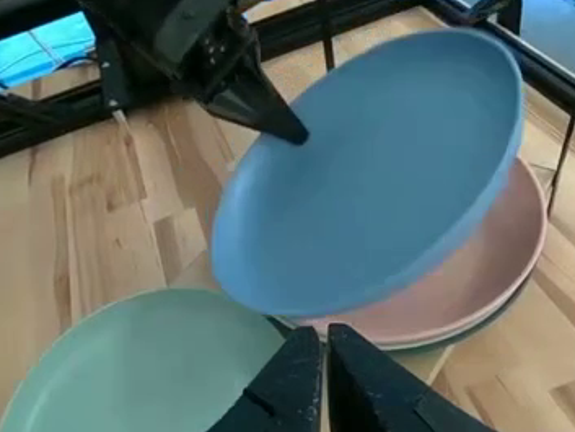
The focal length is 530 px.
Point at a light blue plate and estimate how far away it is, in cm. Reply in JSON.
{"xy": [414, 98], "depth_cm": 31.7}
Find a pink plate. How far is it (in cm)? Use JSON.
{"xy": [458, 295], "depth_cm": 33.7}
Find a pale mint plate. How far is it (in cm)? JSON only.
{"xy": [142, 375], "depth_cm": 34.6}
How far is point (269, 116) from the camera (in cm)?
35.8
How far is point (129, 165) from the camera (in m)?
0.59
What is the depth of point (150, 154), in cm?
59.7
